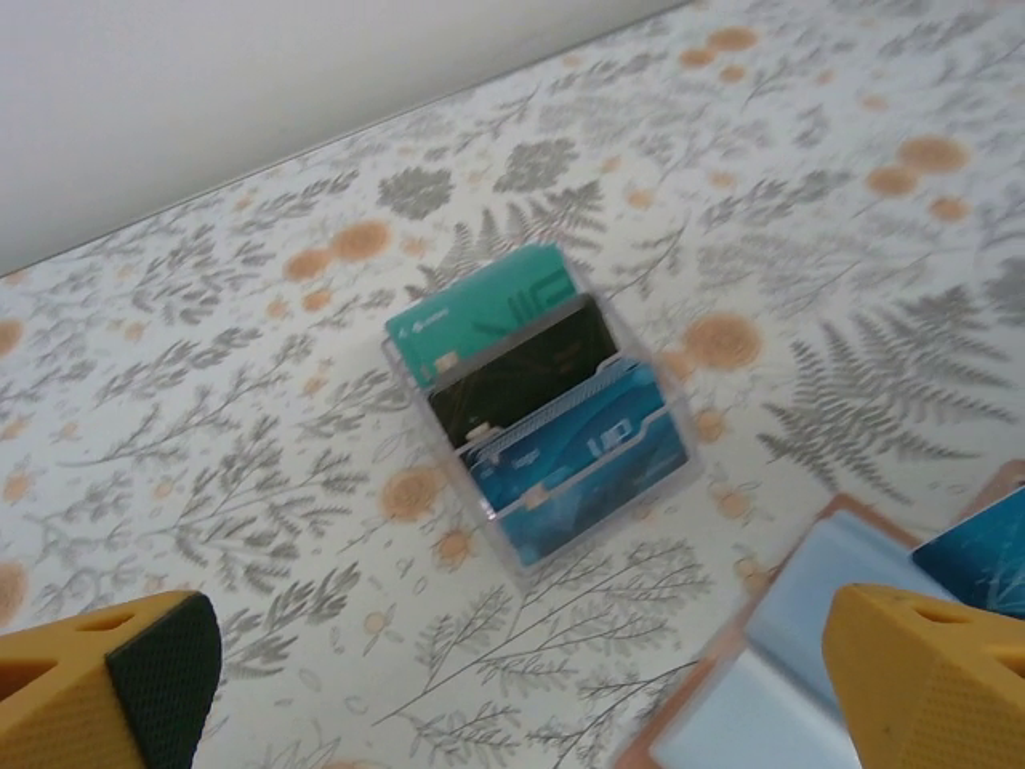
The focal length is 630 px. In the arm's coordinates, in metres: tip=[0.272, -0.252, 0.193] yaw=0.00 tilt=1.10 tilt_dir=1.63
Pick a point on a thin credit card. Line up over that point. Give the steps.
Thin credit card: pixel (506, 295)
Going straight down, the gripper lands at: (582, 768)
Gap right in the image ≈ -0.018 m
Gap up in the image ≈ 0.190 m
Image right, in the arm's axes = (cos(yaw), sin(yaw)) = (cos(0.00), sin(0.00)) = (1.000, 0.000)
Image up, in the arm's axes = (-sin(yaw), cos(yaw)) = (0.000, 1.000)
Move = gap right × image right + gap up × image up = -0.018 × (1.000, 0.000) + 0.190 × (0.000, 1.000) = (-0.018, 0.190) m
Goal = tip + move = (0.272, -0.252) + (-0.018, 0.190) = (0.254, -0.062) m
Length of the move = √((-0.018)² + 0.190²) = 0.191 m
Lined up before the move (within 0.02 m)? 0.191 ≥ 0.02, so no
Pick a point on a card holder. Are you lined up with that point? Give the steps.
Card holder: pixel (610, 444)
Going straight down, the gripper lands at: (582, 768)
Gap right in the image ≈ 0.024 m
Gap up in the image ≈ 0.122 m
Image right, in the arm's axes = (cos(yaw), sin(yaw)) = (cos(0.00), sin(0.00)) = (1.000, 0.000)
Image up, in the arm's axes = (-sin(yaw), cos(yaw)) = (0.000, 1.000)
Move = gap right × image right + gap up × image up = 0.024 × (1.000, 0.000) + 0.122 × (0.000, 1.000) = (0.024, 0.122) m
Goal = tip + move = (0.272, -0.252) + (0.024, 0.122) = (0.296, -0.130) m
Length of the move = √(0.024² + 0.122²) = 0.124 m
Lined up (within 0.02 m)? 0.124 ≥ 0.02, so no
